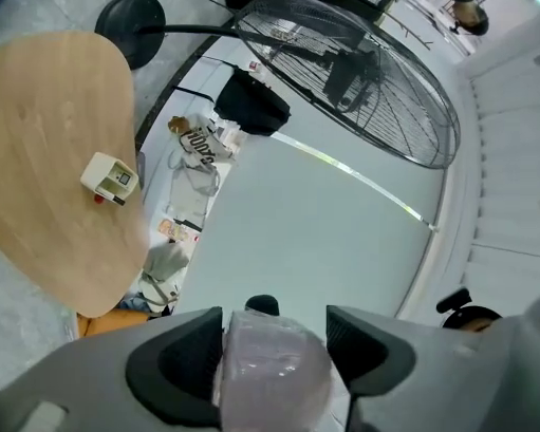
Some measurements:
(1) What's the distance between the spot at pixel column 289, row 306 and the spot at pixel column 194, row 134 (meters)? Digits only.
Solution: 1.338
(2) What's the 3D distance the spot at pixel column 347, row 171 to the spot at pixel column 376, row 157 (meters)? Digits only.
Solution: 0.336
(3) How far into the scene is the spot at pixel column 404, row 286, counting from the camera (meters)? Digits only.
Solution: 1.156
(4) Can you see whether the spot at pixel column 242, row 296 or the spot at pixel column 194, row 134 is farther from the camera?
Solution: spot at pixel column 242, row 296
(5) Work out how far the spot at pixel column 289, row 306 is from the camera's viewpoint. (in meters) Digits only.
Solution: 1.117
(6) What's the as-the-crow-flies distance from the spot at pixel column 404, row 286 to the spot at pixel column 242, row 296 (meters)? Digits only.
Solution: 1.524
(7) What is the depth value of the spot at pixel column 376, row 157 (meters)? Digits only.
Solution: 1.162
